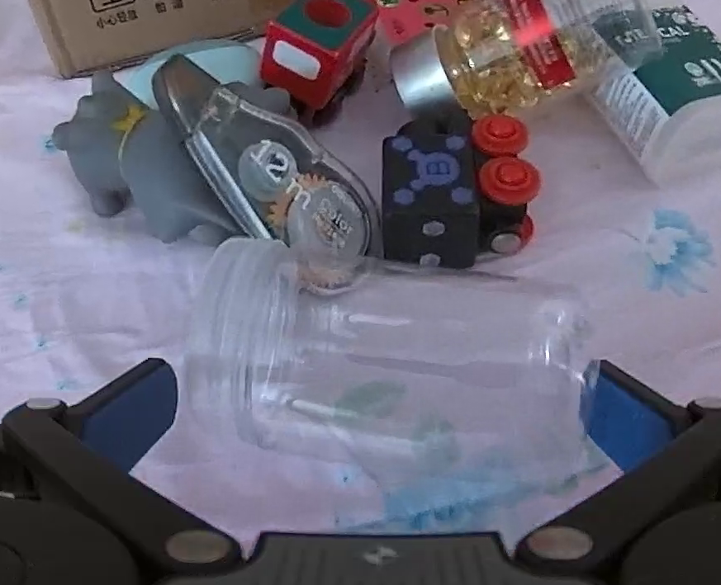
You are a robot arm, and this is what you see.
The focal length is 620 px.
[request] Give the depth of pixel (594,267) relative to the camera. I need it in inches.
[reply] 7.7
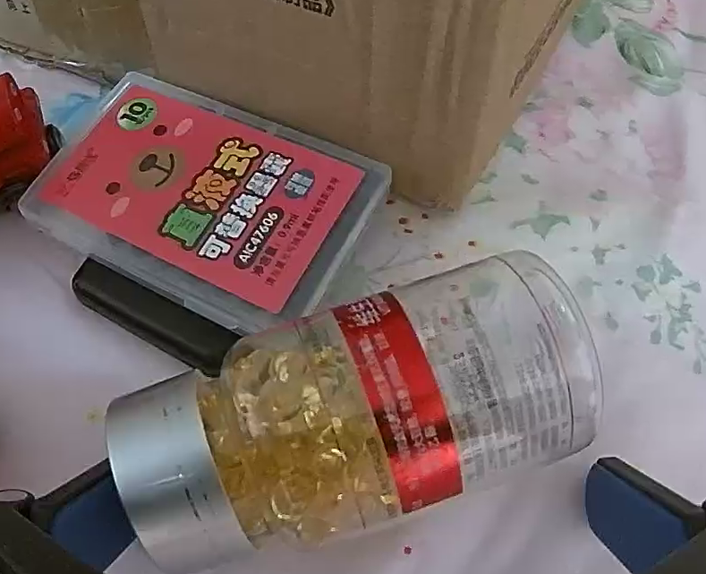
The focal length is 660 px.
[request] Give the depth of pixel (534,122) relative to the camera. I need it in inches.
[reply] 8.0
